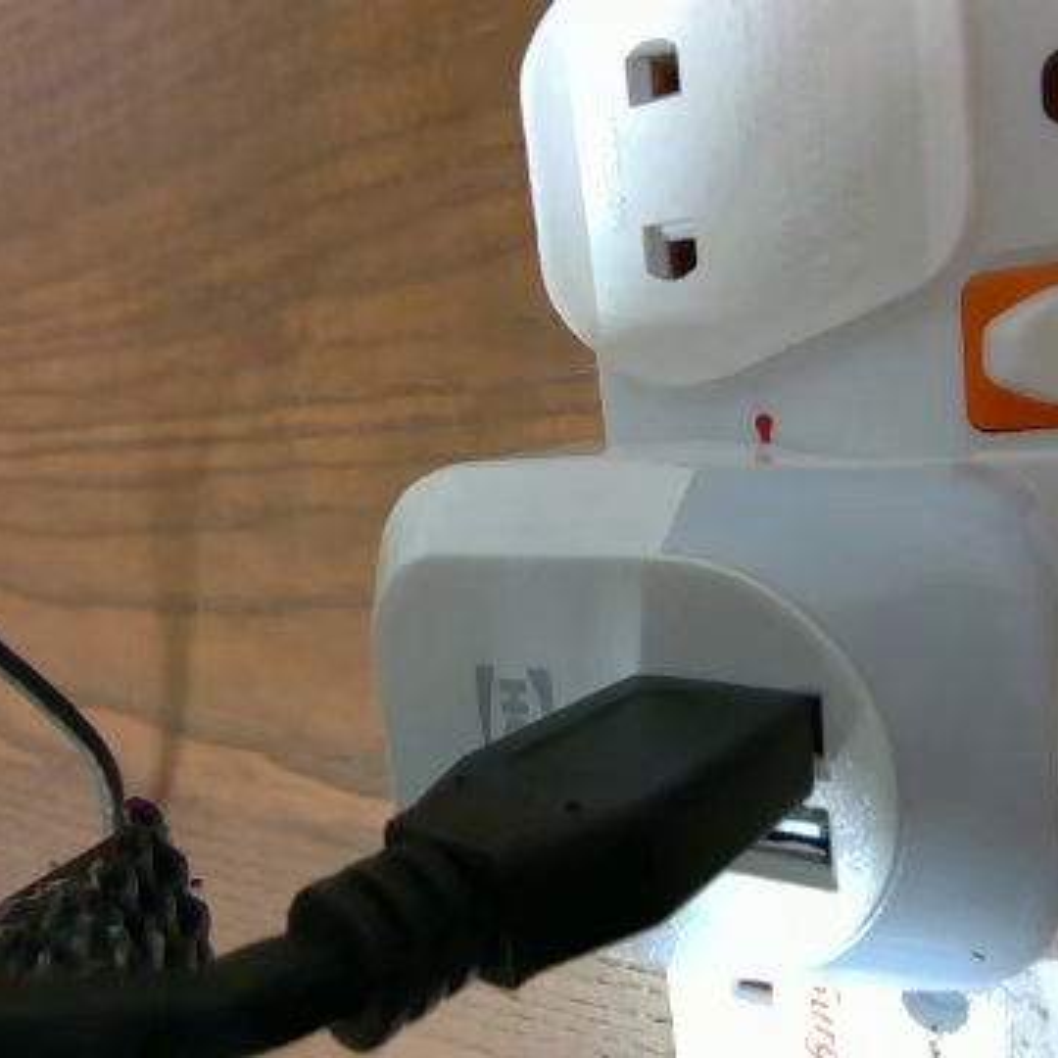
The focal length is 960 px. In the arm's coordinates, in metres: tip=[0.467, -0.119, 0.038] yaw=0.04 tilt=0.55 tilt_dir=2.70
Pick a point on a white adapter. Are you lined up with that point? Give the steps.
White adapter: pixel (886, 224)
Spot straight below the gripper: (795, 711)
Gap right in the picture ≈ 0.017 m
Gap up in the picture ≈ 0.062 m
Picture right, in the arm's axes = (cos(yaw), sin(yaw)) = (cos(0.04), sin(0.04)) = (0.999, 0.040)
Picture up, in the arm's axes = (-sin(yaw), cos(yaw)) = (-0.040, 0.999)
Move = gap right × picture right + gap up × picture up = 0.017 × (0.999, 0.040) + 0.062 × (-0.040, 0.999) = (0.015, 0.063) m
Target = tip + move = (0.467, -0.119) + (0.015, 0.063) = (0.482, -0.056) m
Length of the move = √(0.015² + 0.063²) = 0.065 m
Lined up (within 0.02 m)? 0.065 ≥ 0.02, so no
